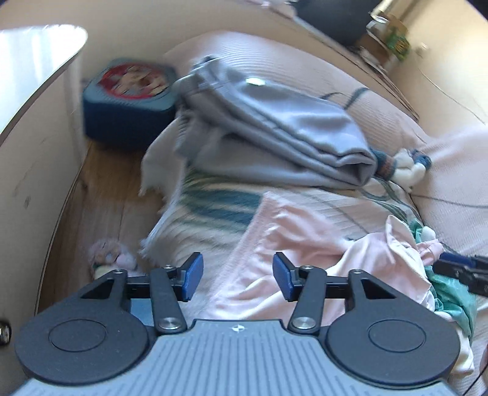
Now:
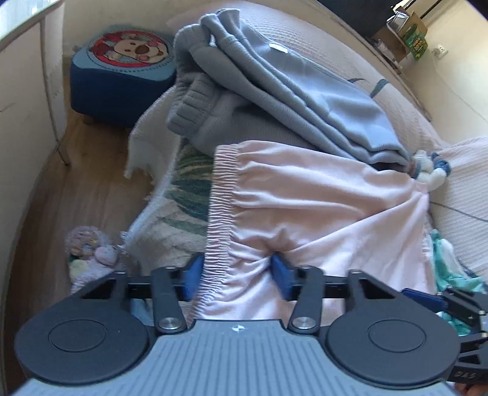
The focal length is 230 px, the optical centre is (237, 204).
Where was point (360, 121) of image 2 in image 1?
[329, 132]
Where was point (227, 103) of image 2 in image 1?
[216, 133]
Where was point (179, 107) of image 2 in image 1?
[183, 139]
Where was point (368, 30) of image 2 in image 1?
[350, 39]
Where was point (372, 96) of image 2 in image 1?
[346, 107]
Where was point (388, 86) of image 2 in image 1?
[367, 93]
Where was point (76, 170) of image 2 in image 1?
[93, 191]
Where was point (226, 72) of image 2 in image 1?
[213, 111]
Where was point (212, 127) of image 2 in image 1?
[207, 152]
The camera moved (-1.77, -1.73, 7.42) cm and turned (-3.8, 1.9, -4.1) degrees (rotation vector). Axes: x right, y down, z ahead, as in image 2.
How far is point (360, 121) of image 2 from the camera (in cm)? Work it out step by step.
Match in image 1: (329, 132)
Lens distortion: too large to triangulate
Depth: about 25.6 cm
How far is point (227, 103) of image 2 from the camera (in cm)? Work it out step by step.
Match in image 1: (216, 133)
Lens distortion: too large to triangulate
Depth: about 17.5 cm
